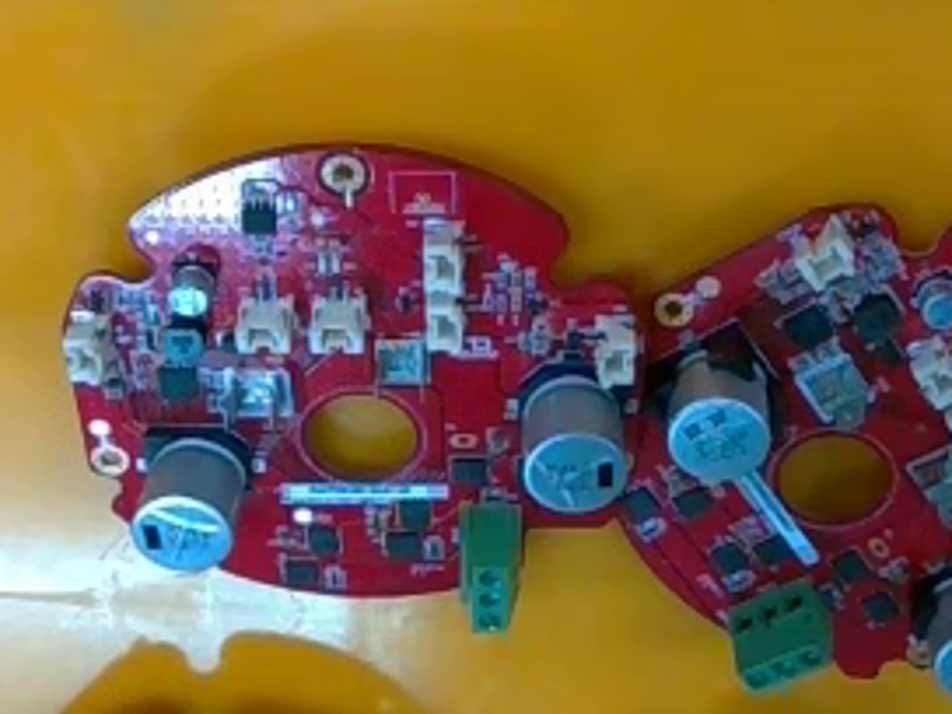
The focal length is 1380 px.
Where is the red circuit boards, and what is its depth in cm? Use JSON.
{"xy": [348, 404], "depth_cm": 22.6}
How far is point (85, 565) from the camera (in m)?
0.243
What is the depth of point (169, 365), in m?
0.216
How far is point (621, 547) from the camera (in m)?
0.243
